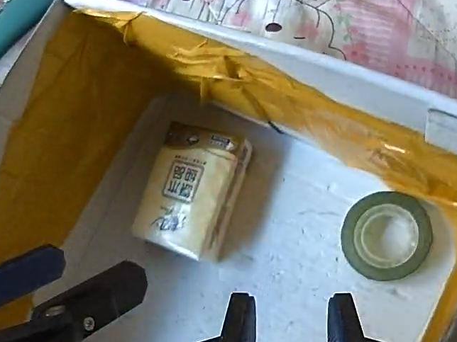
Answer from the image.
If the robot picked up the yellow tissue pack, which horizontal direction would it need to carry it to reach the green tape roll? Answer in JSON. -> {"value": "right"}
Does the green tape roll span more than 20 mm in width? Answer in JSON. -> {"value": true}
